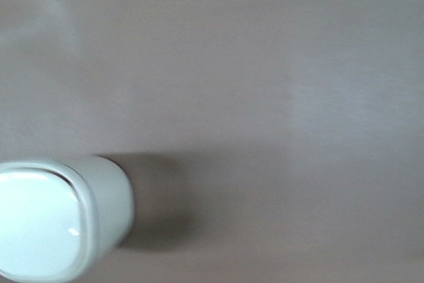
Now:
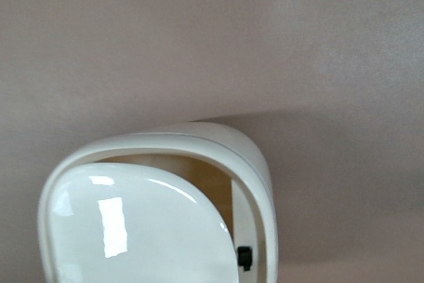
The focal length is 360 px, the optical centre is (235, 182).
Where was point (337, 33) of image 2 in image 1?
[175, 110]
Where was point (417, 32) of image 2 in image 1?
[221, 112]
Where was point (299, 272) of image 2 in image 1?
[154, 258]
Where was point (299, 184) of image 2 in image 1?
[154, 200]
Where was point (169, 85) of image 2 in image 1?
[78, 132]
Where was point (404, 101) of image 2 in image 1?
[215, 152]
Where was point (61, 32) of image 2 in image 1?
[15, 95]
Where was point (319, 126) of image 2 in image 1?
[166, 164]
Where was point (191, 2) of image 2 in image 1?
[93, 85]
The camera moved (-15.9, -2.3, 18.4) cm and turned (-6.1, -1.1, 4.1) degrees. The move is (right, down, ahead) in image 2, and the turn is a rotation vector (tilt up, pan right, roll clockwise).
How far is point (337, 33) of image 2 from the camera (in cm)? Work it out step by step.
Same point in image 1: (175, 110)
Lens distortion: small
Without the rotation = (175, 110) rotated by (6.1, 1.1, -4.1) degrees = (174, 74)
Shift in x = 174 − 337 = -163 px
Pixels from centre = 174 − 235 = -61 px
Depth = (focal length × move right − pixels from centre × move ahead) / shift = (360 × (-15.9) − (-61) × 18.4) / (-163) = (-5724 − (-1122.4)) / (-163) = -4601.6 / (-163) = 28.2 cm
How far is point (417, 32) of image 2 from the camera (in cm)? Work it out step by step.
Same point in image 1: (221, 112)
Lens distortion: small
Without the rotation = (221, 112) rotated by (6.1, 1.1, -4.1) degrees = (221, 72)
Shift in x = 221 − 417 = -196 px
Pixels from centre = 221 − 235 = -14 px
Depth = (focal length × move right − pixels from centre × move ahead) / shift = (360 × (-15.9) − (-14) × 18.4) / (-196) = (-5724 − (-257.6)) / (-196) = -5466.4 / (-196) = 27.9 cm
